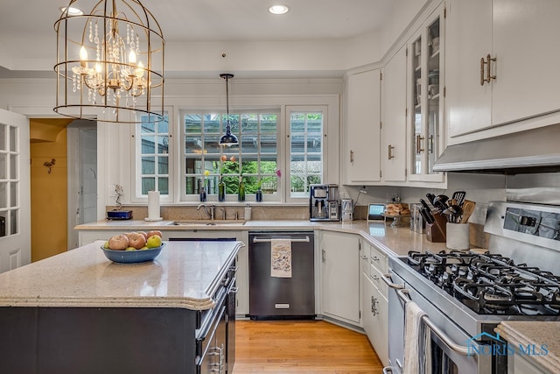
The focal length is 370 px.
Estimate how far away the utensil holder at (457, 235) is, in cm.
212.5
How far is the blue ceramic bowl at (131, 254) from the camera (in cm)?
183.4
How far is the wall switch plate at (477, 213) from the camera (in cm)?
222.9
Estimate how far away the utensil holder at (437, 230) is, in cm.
237.1
